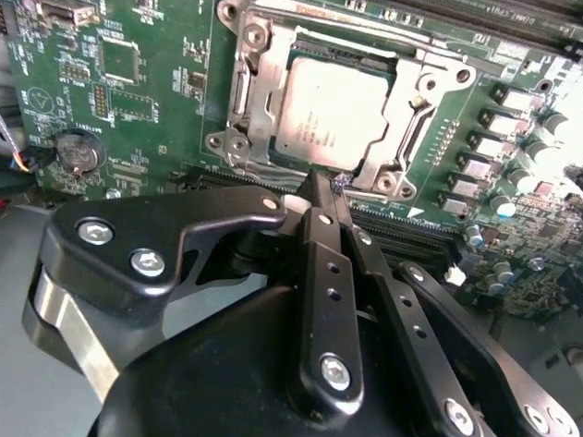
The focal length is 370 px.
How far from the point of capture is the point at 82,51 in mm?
155

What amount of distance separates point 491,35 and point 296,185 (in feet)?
0.317

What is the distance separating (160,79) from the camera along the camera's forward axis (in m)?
0.158

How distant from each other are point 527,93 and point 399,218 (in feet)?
0.249

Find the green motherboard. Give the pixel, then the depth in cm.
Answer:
(154, 99), 16.3 cm

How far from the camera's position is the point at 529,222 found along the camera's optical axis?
0.583 feet

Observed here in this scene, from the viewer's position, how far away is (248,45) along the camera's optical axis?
140mm

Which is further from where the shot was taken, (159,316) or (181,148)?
(181,148)

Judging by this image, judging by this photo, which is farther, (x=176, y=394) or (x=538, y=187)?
(x=538, y=187)

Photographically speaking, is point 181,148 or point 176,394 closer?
point 176,394

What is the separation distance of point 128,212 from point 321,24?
0.102 meters

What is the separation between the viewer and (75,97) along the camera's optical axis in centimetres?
16.8

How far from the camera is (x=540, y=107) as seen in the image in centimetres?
14.6

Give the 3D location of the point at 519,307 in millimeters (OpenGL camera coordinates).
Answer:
(134, -52, -213)

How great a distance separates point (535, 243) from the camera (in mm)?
185

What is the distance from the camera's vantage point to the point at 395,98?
0.473ft

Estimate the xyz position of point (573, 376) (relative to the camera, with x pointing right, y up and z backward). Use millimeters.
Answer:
(127, -71, -164)

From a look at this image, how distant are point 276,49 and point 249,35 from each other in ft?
0.037
